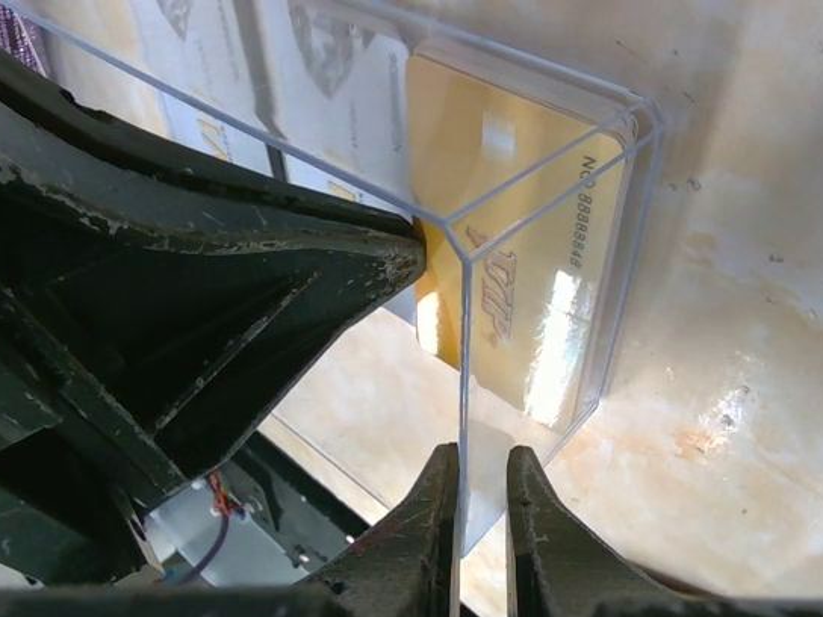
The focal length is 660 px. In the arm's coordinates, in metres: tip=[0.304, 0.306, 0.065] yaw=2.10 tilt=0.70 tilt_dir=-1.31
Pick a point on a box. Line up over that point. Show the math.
Box: at (418, 120)
Where the gripper would land: (580, 375)
Gap right in the image: about -0.047 m
Gap up in the image: about 0.059 m
Image right, in the arm's axes = (cos(yaw), sin(yaw)) = (cos(2.10), sin(2.10)) = (-0.505, 0.863)
Image up, in the arm's axes = (-sin(yaw), cos(yaw)) = (-0.863, -0.505)
Move = gap right * image right + gap up * image up = -0.047 * (-0.505, 0.863) + 0.059 * (-0.863, -0.505) = (-0.027, -0.070) m
New position = tip + move = (0.304, 0.306) + (-0.027, -0.070) = (0.277, 0.236) m
Distance to move = sqrt((-0.027)^2 + (-0.070)^2) = 0.075 m
Lined up to begin with (within 0.02 m)? 0.075 >= 0.02, so no
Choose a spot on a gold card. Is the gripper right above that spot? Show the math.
Gold card: at (484, 129)
Where the gripper would land: (580, 375)
Gap right in the image: about -0.026 m
Gap up in the image: about 0.061 m
Image right, in the arm's axes = (cos(yaw), sin(yaw)) = (cos(2.10), sin(2.10)) = (-0.505, 0.863)
Image up, in the arm's axes = (-sin(yaw), cos(yaw)) = (-0.863, -0.505)
Move = gap right * image right + gap up * image up = -0.026 * (-0.505, 0.863) + 0.061 * (-0.863, -0.505) = (-0.040, -0.053) m
New position = tip + move = (0.304, 0.306) + (-0.040, -0.053) = (0.264, 0.253) m
Distance to move = sqrt((-0.040)^2 + (-0.053)^2) = 0.066 m
Lined up (within 0.02 m)? 0.066 >= 0.02, so no
